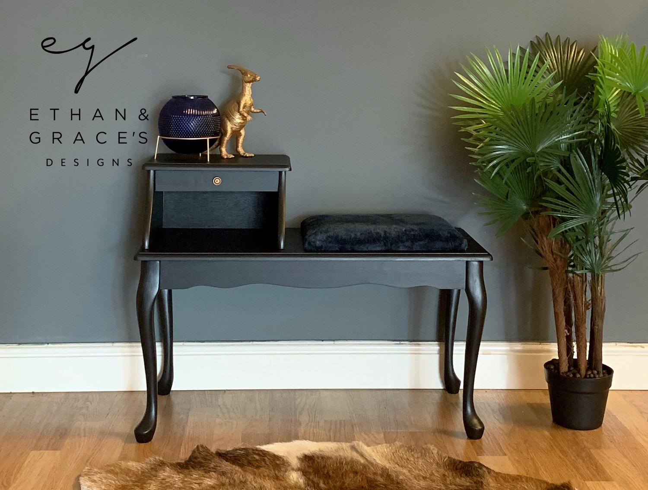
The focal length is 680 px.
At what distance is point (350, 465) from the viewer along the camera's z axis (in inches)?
83.2

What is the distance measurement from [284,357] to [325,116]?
3.14ft

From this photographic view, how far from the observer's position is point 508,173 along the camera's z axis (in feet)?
7.14

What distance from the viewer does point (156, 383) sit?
234 centimetres

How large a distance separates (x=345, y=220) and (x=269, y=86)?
1.97 ft

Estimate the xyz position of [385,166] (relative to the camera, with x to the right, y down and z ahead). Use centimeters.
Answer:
(24, -30, 261)

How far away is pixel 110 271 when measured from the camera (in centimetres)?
264

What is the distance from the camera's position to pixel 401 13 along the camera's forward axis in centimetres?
250

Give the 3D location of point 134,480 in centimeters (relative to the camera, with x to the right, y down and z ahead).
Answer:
(-57, 70, 202)

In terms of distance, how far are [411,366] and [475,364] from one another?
0.46 meters

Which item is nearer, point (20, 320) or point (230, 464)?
point (230, 464)

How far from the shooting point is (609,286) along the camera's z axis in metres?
2.71

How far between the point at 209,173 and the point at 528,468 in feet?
4.59

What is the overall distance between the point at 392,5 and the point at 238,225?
998 millimetres

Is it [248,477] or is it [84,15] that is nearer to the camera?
[248,477]

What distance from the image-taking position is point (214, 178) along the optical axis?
7.39ft

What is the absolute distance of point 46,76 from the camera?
2.48 meters

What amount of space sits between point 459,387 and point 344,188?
0.92 m

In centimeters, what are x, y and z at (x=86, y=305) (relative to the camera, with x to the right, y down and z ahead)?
(-93, 24, 266)

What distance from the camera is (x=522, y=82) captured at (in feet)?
7.15
